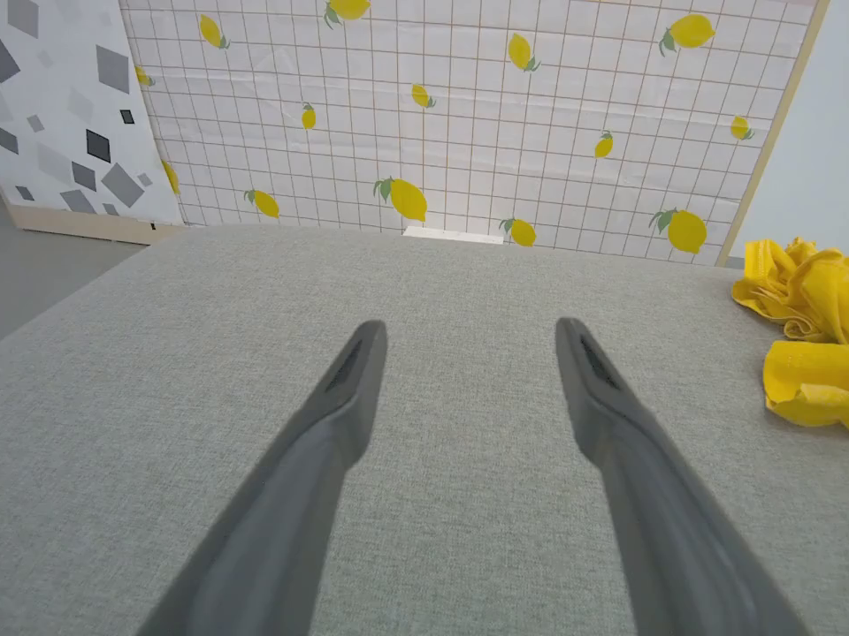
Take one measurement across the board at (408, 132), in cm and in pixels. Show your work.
True size ~ 123.9 cm
Opposite edges: (154, 132), (778, 132)
Apparent size = 778 - 154 = 624 px
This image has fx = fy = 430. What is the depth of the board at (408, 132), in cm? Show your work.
Distance from the camera = focal length * true size / apparent size = 430 * 123.9 / 624 = 85.4 cm
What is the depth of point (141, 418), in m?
0.226
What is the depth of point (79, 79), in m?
0.872
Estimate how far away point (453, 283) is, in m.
0.346
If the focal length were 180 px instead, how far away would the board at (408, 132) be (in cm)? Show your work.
Distance from the camera = focal length * true size / apparent size = 180 * 123.9 / 624 = 35.7 cm
